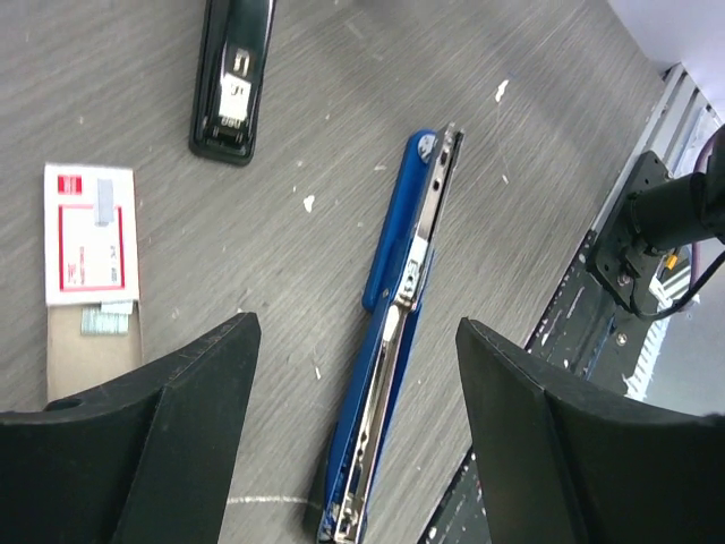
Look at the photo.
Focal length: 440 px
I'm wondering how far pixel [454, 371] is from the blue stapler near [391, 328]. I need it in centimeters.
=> 7.2
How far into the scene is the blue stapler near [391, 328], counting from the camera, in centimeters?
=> 26.5
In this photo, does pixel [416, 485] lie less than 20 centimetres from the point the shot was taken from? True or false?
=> false
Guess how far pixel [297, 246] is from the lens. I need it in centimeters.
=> 27.4
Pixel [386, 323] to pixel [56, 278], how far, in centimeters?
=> 17.0
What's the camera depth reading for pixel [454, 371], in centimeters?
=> 30.7
